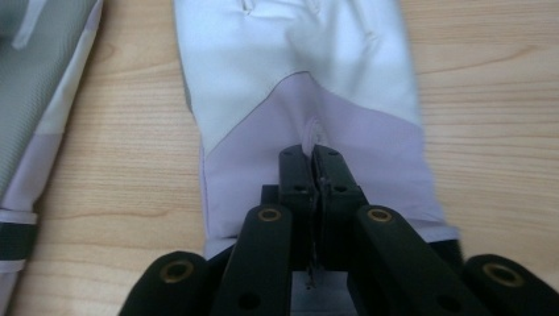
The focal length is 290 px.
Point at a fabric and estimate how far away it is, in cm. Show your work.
Location: (297, 67)
Endpoints: (202, 134), (416, 106)
Size in pixels = √((416 − 202)² + (134 − 106)²) = 216 px
Real size ≈ 10.2 cm
Distance = focal length × real size ÷ size in pixels = 290 × 10.2 ÷ 216 = 13.7 cm
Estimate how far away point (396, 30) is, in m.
0.148
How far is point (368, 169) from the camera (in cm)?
12.2
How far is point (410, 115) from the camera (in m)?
0.131
